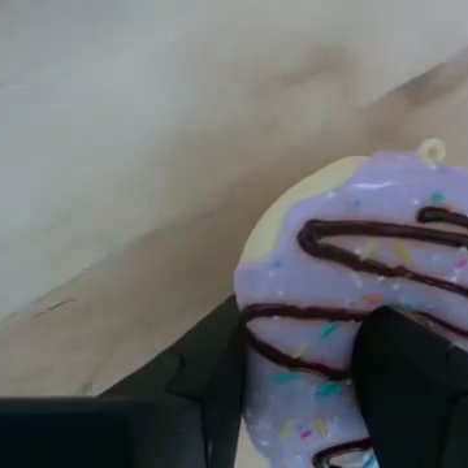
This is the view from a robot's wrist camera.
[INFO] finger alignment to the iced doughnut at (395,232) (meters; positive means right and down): (+0.02, -0.03)
